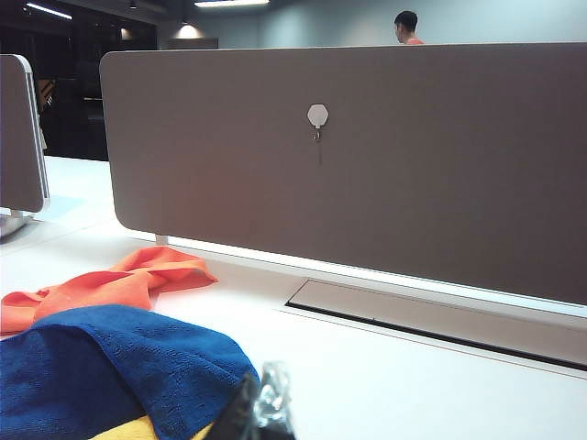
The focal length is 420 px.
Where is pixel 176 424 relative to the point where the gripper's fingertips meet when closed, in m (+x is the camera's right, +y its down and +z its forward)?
(-0.080, 0.113, 0.209)

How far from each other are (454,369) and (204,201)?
1.570ft

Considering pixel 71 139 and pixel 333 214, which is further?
pixel 71 139

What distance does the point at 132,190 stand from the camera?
0.786 metres

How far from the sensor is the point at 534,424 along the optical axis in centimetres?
37.1

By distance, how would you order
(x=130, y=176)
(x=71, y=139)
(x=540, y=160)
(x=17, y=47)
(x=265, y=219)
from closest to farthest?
(x=540, y=160), (x=265, y=219), (x=130, y=176), (x=71, y=139), (x=17, y=47)

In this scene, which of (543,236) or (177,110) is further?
(177,110)

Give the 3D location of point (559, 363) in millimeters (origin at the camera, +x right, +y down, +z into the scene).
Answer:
(286, 160, 460)

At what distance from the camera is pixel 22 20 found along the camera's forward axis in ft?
11.344

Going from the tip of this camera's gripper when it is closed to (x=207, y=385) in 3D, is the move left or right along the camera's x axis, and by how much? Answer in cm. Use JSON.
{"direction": "left", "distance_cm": 6.4}

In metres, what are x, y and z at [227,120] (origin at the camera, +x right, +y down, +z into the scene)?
(-0.114, -0.158, 0.672)

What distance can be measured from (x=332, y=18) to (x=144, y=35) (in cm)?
193.3

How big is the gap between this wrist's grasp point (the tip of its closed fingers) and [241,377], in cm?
30.4

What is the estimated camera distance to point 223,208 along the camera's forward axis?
0.722 meters

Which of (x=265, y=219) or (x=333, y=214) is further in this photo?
(x=265, y=219)

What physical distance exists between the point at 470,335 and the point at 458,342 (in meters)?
0.028

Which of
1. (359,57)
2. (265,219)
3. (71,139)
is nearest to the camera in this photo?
(359,57)

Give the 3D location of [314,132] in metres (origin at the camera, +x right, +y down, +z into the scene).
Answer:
(0.023, -0.129, 0.624)

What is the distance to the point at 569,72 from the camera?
0.488m

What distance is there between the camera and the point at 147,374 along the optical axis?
1.061ft

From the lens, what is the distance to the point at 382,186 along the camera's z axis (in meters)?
0.608

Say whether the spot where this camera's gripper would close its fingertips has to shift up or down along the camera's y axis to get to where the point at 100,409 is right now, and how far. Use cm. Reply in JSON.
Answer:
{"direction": "down", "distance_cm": 11.7}

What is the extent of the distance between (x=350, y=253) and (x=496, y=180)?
0.762ft

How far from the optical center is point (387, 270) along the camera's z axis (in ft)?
2.111

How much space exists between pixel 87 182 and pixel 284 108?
0.960 m

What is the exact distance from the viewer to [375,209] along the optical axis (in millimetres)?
622

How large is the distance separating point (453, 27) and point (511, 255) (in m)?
3.438
